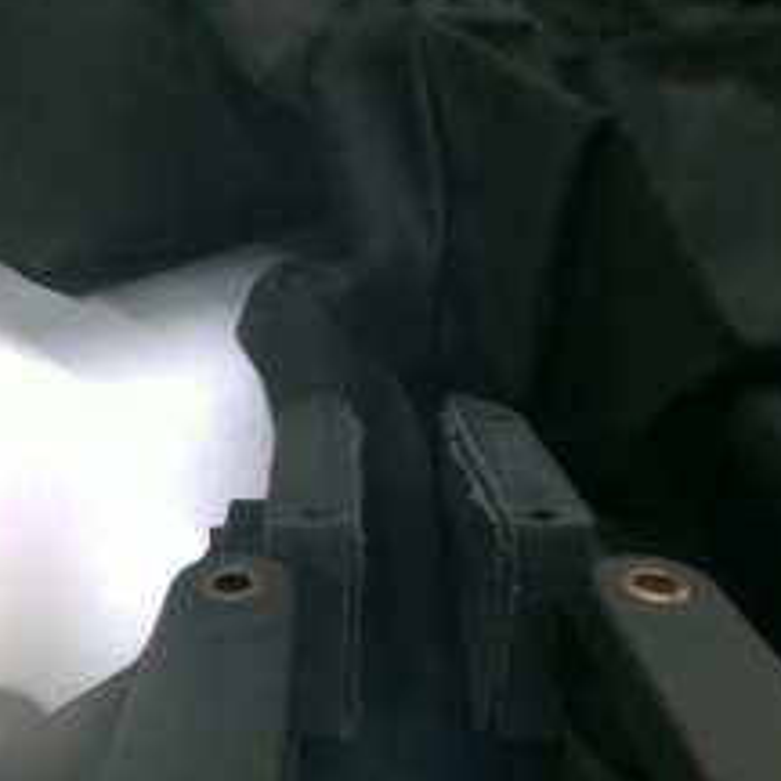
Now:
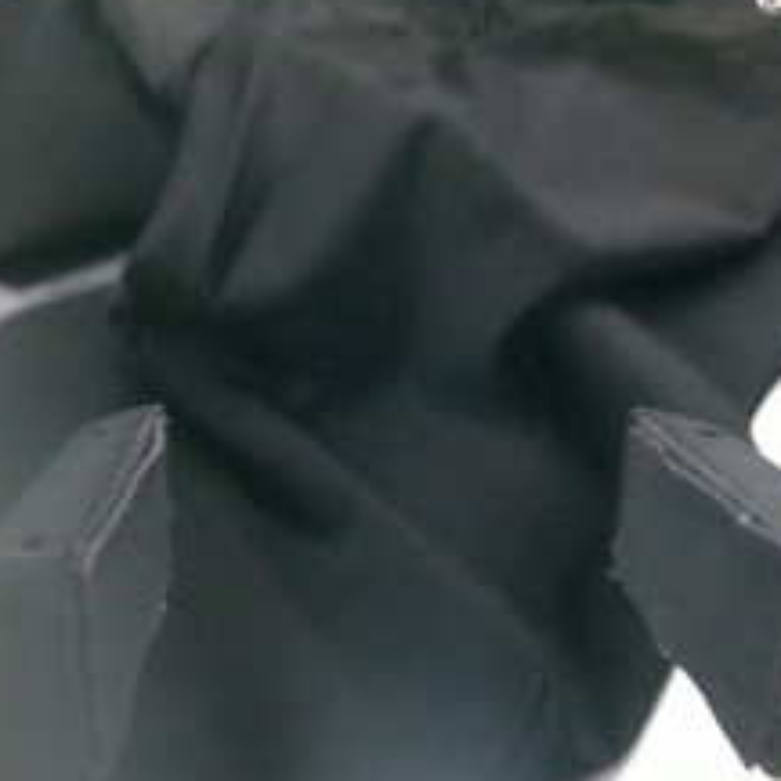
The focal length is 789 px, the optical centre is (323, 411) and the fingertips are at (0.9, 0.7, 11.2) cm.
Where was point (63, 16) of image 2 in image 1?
out of view
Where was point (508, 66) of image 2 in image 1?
[647, 80]
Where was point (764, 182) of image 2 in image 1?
out of view
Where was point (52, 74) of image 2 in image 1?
[131, 53]
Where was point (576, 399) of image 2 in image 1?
[724, 493]
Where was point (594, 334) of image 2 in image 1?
[753, 415]
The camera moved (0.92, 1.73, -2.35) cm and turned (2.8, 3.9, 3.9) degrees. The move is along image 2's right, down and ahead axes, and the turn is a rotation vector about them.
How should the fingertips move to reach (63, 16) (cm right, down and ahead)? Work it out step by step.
Match in image 1: out of view, so can't triangulate
Depth ≈ 18.0 cm
Right of the camera = (x - centre x) × depth / focal length = (63 - 323) × 18.0 / 789 = -5.9 cm
Down from the camera = (y - centre y) × depth / focal length = (16 - 411) × 18.0 / 789 = -9.0 cm
Offset = (right, down, depth) - fingertips = (-5.9, -9.0, 18.0) - (0.9, 0.7, 11.2) = (-6.8, -9.7, 6.8) cm
If I closed now, would that point be between the fingertips? no
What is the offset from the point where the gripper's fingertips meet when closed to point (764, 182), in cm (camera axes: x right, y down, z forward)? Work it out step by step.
Match in image 1: out of view, so can't triangulate
Depth ≈ 19.8 cm
Right of the camera = (x - centre x) × depth / focal length = (764 - 323) × 19.8 / 789 = 11.1 cm
Down from the camera = (y - centre y) × depth / focal length = (182 - 411) × 19.8 / 789 = -5.7 cm
Offset = (right, down, depth) - fingertips = (11.1, -5.7, 19.8) - (0.9, 0.7, 11.2) = (10.2, -6.4, 8.6) cm
If I closed now, would that point be between the fingertips? no
